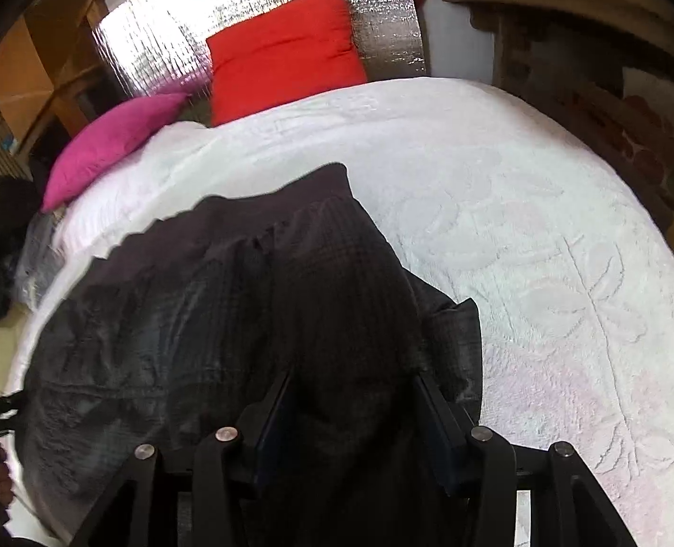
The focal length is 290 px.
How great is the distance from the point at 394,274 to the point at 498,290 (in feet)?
0.237

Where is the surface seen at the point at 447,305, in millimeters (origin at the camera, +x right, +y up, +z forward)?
(59, -16, 147)

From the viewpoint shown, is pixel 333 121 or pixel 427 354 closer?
pixel 427 354

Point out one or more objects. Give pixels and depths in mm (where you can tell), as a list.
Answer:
- red cushion [288,48]
- pink pillow [107,142]
- garment [213,309]: 146 mm
- silver foil panel [165,39]

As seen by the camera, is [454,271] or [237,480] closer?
[237,480]

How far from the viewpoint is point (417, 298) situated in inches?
5.85

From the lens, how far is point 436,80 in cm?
43.9

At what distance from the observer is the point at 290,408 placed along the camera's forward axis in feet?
0.339

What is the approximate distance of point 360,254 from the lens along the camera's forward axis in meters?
0.158

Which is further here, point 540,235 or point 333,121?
point 333,121

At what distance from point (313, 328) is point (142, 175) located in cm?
59.0

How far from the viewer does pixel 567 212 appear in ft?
0.599

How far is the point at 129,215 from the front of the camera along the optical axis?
0.447 metres

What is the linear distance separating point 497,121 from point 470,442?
367 mm

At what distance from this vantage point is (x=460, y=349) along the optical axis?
126 mm

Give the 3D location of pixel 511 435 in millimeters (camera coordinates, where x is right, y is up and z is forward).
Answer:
(88, -80, 110)

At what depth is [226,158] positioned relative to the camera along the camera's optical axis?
0.406 metres

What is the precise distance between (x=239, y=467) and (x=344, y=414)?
5.5cm
